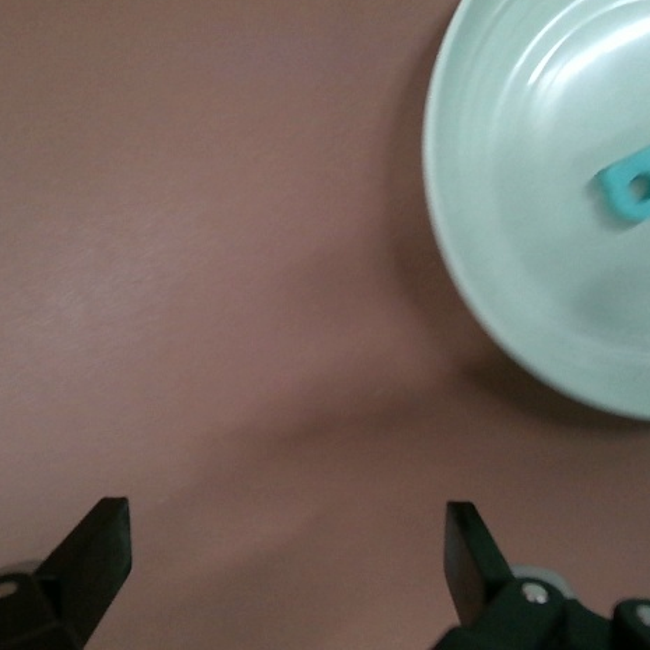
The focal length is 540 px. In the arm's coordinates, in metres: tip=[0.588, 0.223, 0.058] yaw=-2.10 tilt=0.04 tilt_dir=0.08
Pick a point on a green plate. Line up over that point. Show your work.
Green plate: pixel (548, 301)
Where the gripper would land: (304, 447)
Gap right in the picture ≈ 0.097 m
Gap up in the picture ≈ 0.060 m
Picture right, in the arm's axes = (cos(yaw), sin(yaw)) = (cos(-2.10), sin(-2.10)) = (-0.505, -0.863)
Picture up, in the arm's axes = (-sin(yaw), cos(yaw)) = (0.863, -0.505)
Move = gap right * picture right + gap up * picture up = 0.097 * (-0.505, -0.863) + 0.060 * (0.863, -0.505) = (0.003, -0.114) m
Target = tip + move = (0.588, 0.223) + (0.003, -0.114) = (0.591, 0.109) m
Length of the move = sqrt(0.003^2 + (-0.114)^2) = 0.114 m
Lined up before the move (within 0.02 m)? 0.114 >= 0.02, so no
